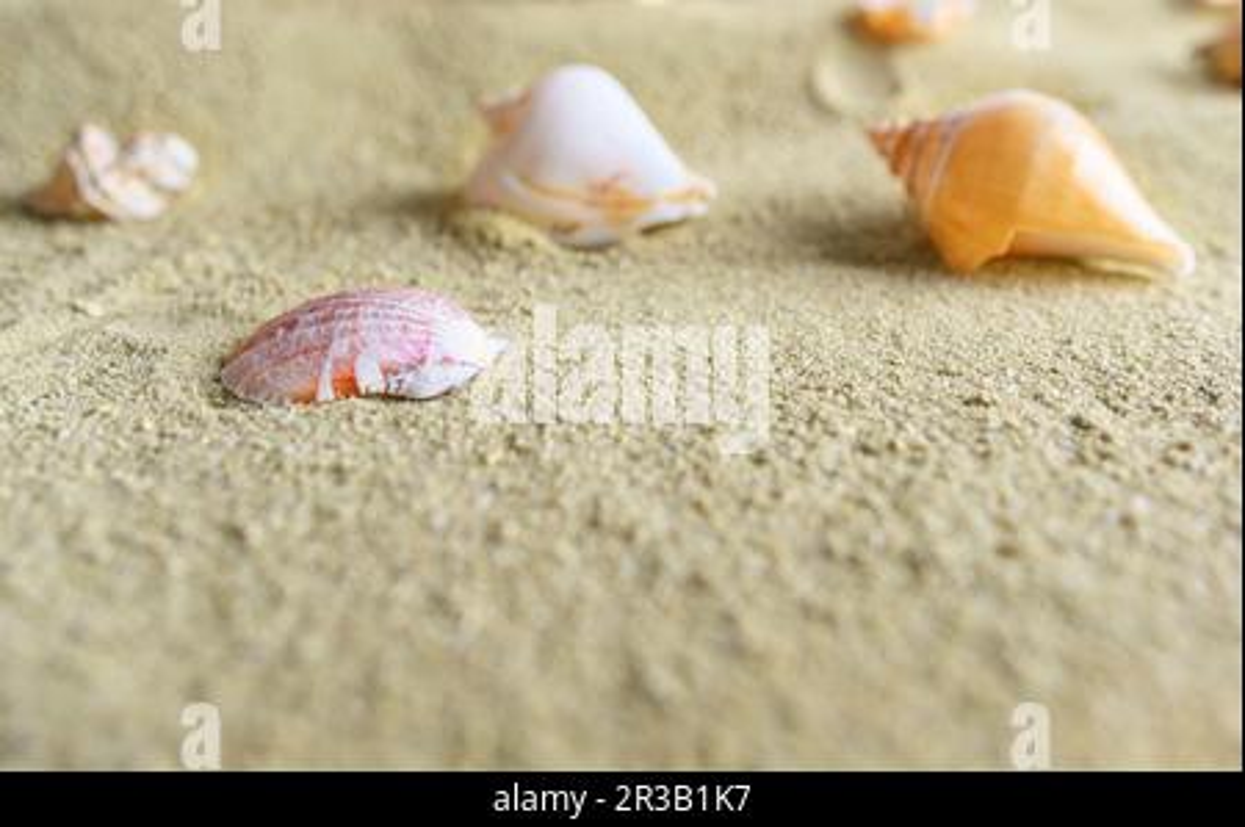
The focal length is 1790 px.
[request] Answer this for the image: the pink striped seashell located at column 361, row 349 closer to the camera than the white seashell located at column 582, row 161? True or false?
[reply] true
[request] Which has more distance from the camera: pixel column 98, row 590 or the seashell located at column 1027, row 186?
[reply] the seashell located at column 1027, row 186
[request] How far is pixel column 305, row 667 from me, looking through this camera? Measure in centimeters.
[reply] approximately 19.7 cm
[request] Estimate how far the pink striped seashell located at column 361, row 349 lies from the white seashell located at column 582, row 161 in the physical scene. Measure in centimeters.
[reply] approximately 6.0 cm
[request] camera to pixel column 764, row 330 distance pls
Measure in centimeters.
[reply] approximately 25.4 cm
